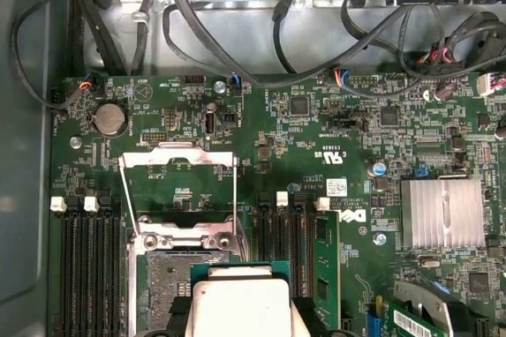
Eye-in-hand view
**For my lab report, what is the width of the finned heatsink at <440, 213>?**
Probably around 4.6 centimetres.

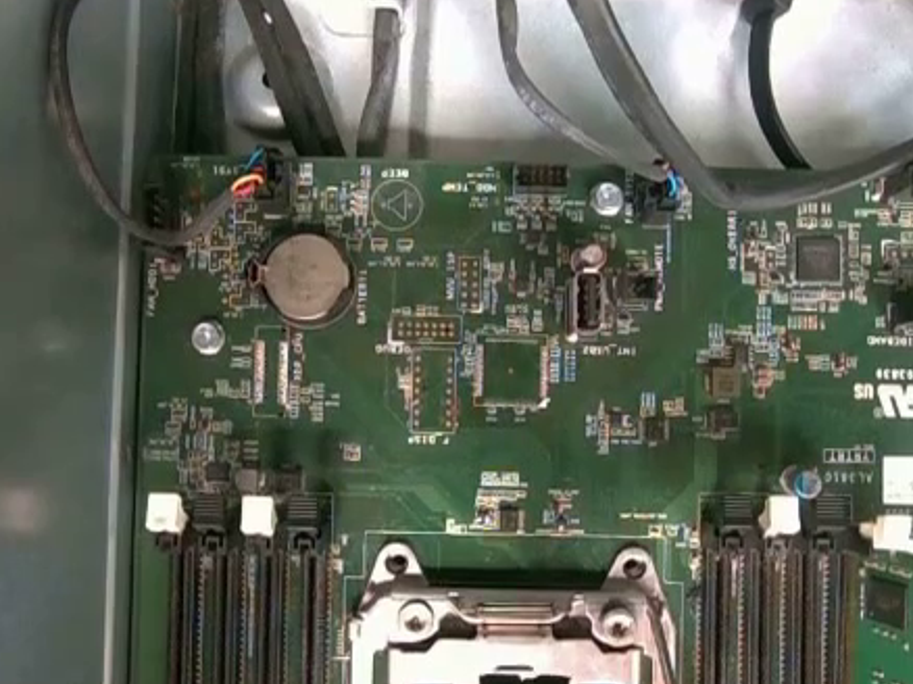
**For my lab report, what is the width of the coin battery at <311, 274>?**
Probably around 2.0 centimetres.

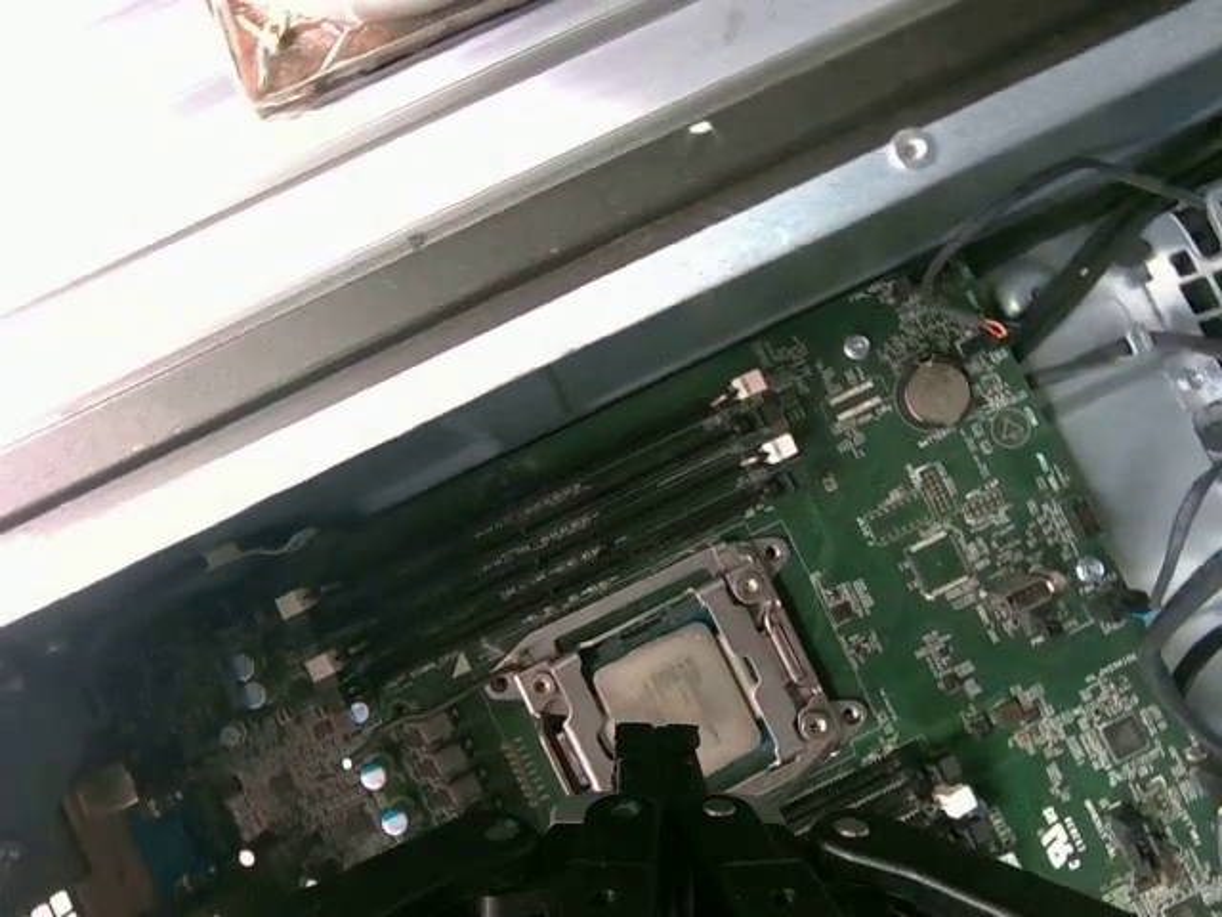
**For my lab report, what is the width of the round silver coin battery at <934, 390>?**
Probably around 2.2 centimetres.

